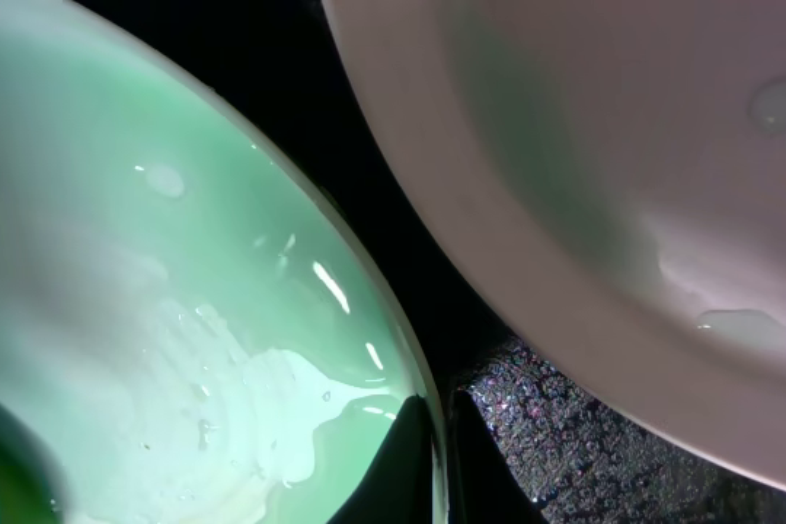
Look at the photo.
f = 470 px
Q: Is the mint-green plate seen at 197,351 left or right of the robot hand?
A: Easy: left.
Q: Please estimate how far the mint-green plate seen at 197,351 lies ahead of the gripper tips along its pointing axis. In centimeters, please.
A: 1.7 centimeters along the approach axis.
